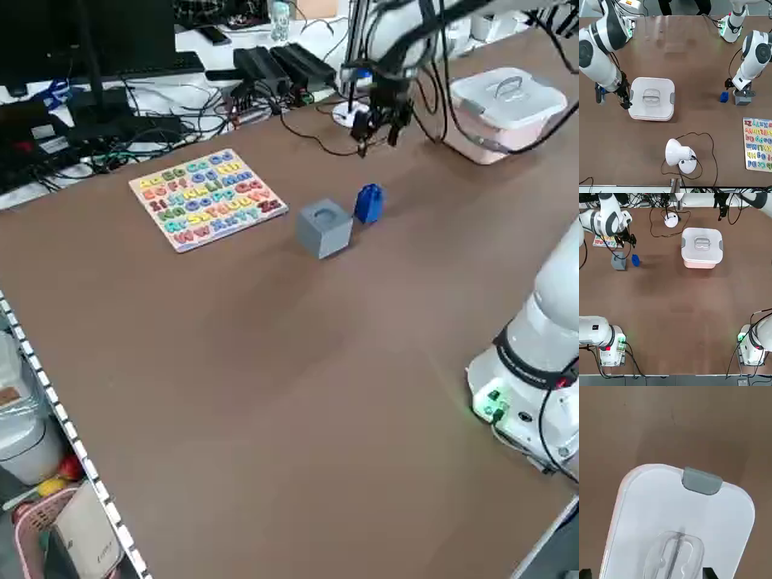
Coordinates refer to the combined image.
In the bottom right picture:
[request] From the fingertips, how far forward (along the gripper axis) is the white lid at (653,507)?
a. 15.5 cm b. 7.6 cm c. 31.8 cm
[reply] a
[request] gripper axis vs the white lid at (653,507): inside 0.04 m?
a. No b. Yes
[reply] b
